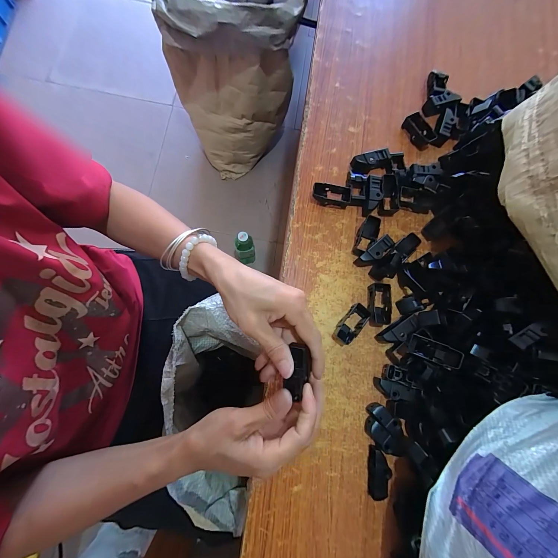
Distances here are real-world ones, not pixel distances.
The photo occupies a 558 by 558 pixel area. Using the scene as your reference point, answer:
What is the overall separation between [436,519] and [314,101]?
495mm

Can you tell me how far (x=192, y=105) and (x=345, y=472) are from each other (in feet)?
3.309

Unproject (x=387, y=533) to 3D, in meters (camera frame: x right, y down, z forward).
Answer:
(0.117, 0.275, 0.272)

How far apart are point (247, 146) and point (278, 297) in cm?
81.6

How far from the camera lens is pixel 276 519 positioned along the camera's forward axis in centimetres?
26.4

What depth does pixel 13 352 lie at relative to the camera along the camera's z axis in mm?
194

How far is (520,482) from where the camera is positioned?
18.3 centimetres

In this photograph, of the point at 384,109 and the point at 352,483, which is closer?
the point at 352,483

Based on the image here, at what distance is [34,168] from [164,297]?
0.229 meters

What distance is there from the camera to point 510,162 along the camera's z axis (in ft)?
0.776

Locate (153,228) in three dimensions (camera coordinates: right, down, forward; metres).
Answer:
(-0.138, -0.056, 0.277)

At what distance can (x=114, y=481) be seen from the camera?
0.227 m

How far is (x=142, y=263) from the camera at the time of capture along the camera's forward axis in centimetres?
41.7

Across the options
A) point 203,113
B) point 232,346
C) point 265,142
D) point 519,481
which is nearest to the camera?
point 519,481

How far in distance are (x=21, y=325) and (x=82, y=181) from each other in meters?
0.138

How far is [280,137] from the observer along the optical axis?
3.332ft

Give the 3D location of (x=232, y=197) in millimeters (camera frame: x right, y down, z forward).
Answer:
(-186, -322, 1003)

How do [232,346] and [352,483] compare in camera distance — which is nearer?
[352,483]

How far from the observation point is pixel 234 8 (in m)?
0.533

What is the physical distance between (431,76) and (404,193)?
0.202m

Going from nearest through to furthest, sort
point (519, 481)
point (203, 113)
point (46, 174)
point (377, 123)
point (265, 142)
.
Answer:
point (519, 481) < point (46, 174) < point (377, 123) < point (203, 113) < point (265, 142)

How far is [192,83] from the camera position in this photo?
75.3 cm

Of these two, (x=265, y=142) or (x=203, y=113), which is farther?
(x=265, y=142)
